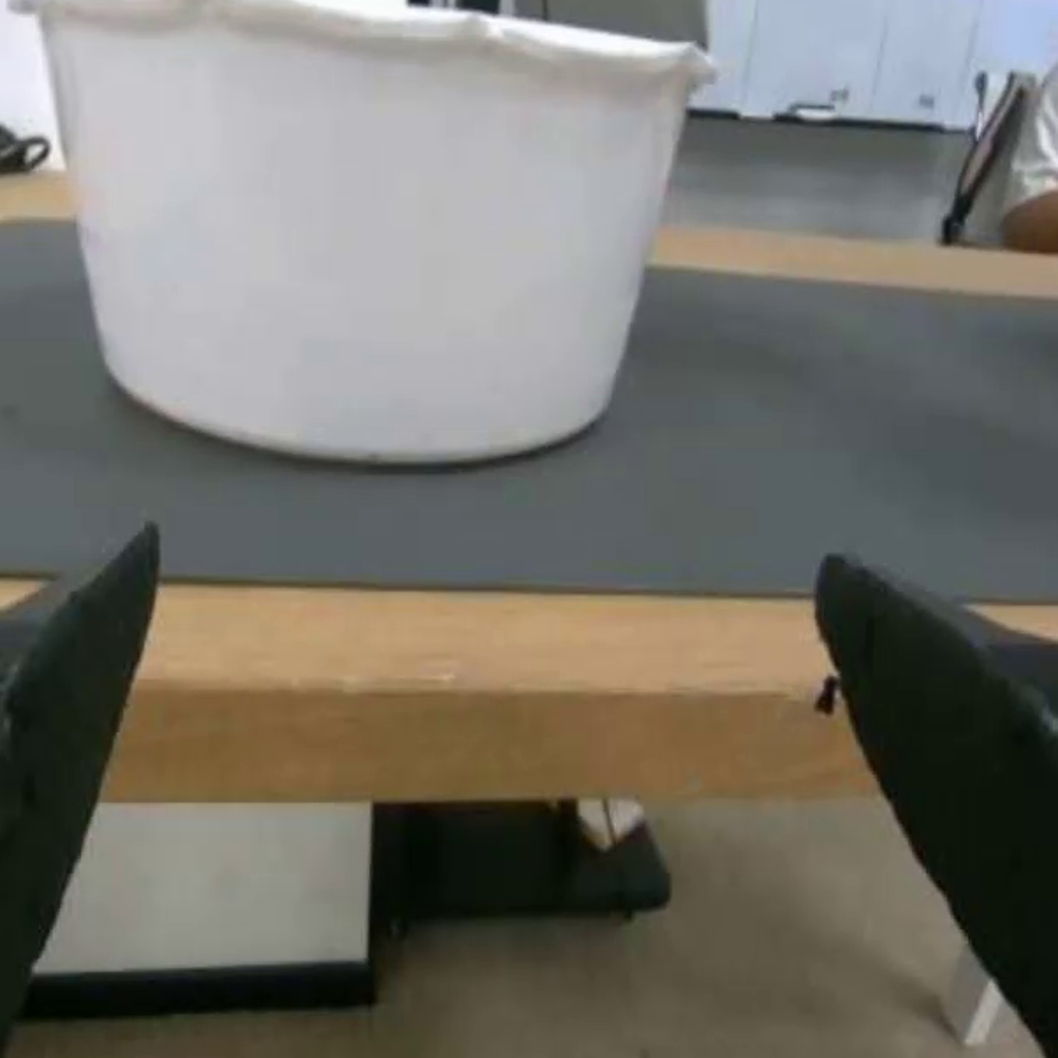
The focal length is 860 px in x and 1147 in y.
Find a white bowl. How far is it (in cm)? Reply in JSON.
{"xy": [368, 227], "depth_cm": 23.7}
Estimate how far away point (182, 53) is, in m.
0.221
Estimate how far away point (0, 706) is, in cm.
8.7
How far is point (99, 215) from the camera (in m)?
0.264
